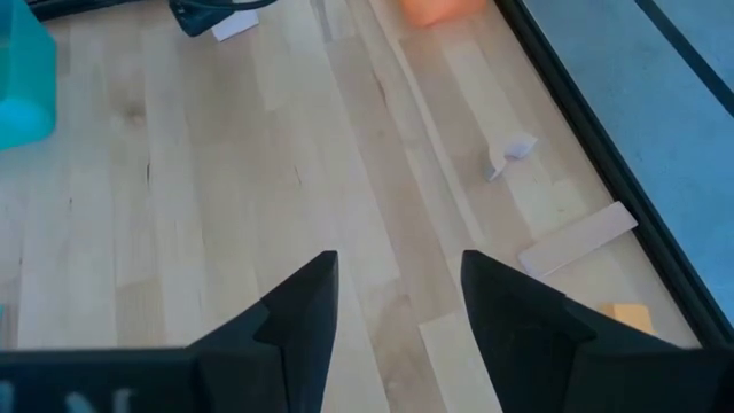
What's the camera's distance to pixel column 163, row 54? Answer: The depth is 19.4 inches.
Looking at this photo, is pixel column 166, row 318 farther from the camera than pixel column 26, row 67? Return a boolean. Answer: false
How far is pixel column 526, row 387 from me, looking through this camera? Answer: The camera is 2.8 inches from pixel column 526, row 387.
Estimate depth: pixel column 646, row 28. Answer: Its depth is about 59.8 inches.
How far does the camera sit from pixel column 499, row 33? Answer: The depth is 19.2 inches.
